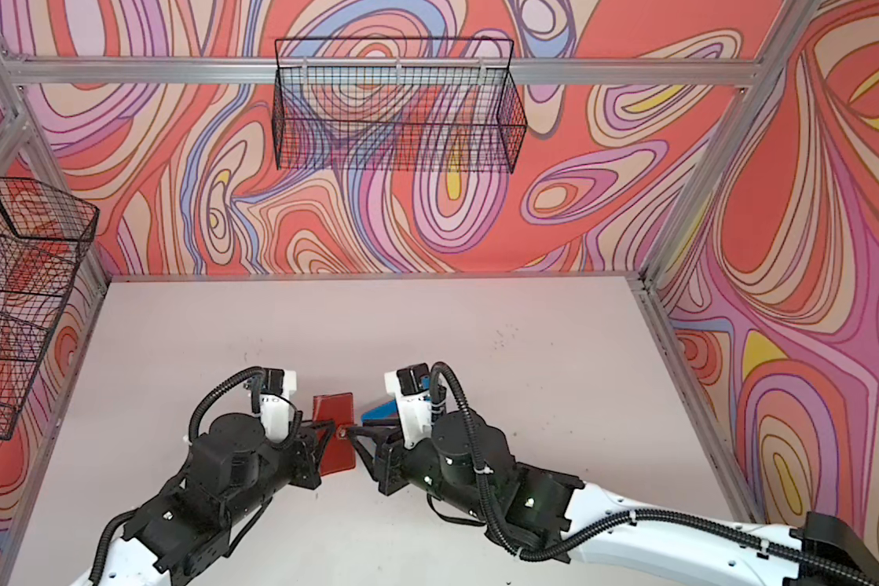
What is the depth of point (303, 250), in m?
1.236
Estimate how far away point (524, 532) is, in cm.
56.2
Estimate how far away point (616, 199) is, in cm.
115.5
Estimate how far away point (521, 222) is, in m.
1.193
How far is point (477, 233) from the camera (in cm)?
121.2
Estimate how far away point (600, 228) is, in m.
1.207
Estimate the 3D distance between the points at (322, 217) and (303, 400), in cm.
54.1
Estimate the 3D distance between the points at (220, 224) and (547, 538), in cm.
88.7
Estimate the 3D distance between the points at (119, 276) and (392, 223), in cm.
61.1
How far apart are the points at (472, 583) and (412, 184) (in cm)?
71.7
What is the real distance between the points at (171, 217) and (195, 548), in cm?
78.9
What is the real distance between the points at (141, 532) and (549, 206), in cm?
96.9
